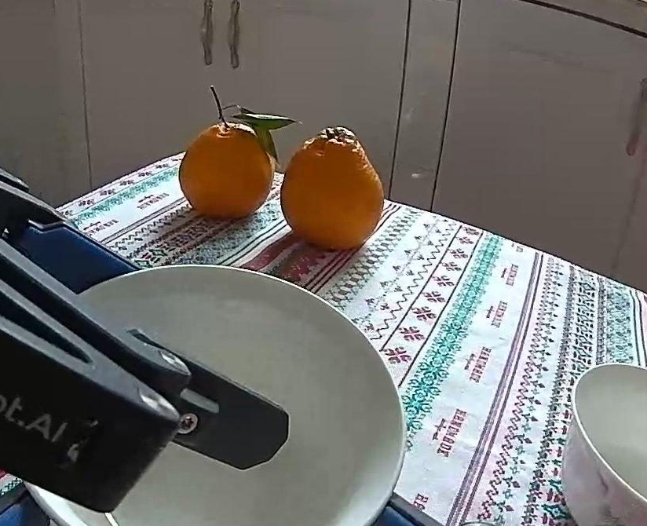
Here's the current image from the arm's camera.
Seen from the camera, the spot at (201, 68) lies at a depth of 118.1cm.
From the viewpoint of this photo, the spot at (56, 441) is 6.9cm away.
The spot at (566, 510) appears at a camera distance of 26.2cm.
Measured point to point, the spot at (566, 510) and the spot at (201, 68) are 112.7cm apart.
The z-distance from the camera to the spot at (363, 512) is 12.3cm.
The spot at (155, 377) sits 9.6cm from the camera.
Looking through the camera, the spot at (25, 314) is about 7.3cm away.
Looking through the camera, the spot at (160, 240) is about 45.5cm away.
